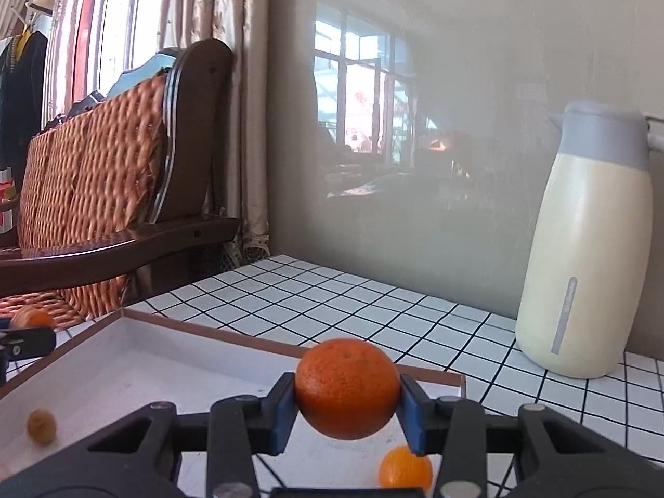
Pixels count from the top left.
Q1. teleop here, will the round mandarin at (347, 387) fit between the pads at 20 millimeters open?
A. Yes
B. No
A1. B. No

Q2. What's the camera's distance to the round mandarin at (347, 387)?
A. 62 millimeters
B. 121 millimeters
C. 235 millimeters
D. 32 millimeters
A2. B. 121 millimeters

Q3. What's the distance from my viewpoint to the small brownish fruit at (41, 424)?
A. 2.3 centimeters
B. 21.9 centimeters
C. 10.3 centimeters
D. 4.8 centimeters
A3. B. 21.9 centimeters

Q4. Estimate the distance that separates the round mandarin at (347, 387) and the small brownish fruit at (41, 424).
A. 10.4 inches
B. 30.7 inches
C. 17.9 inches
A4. A. 10.4 inches

